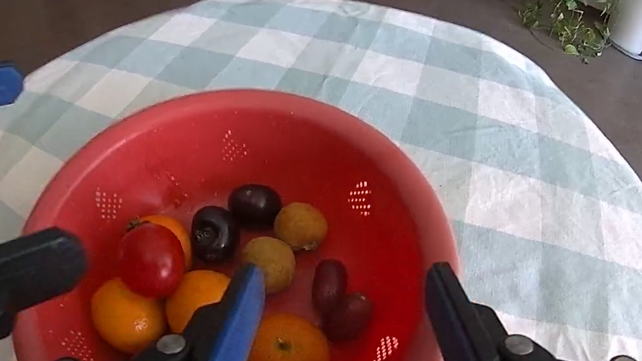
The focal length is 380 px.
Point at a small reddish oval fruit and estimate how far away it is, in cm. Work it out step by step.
Pixel: (346, 323)
Edges: (334, 306), (363, 331)
Size in pixels = √((363 - 334)² + (331 - 306)²) = 38 px
Physical size ≈ 1.7 cm
Depth = focal length × physical size / size in pixels = 380 × 1.7 / 38 = 17.0 cm
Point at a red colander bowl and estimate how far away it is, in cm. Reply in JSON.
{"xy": [176, 158], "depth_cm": 20.2}
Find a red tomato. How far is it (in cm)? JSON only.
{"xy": [151, 254], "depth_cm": 14.1}
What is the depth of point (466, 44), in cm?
36.1
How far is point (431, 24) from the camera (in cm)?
38.4
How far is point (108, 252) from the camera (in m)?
0.174
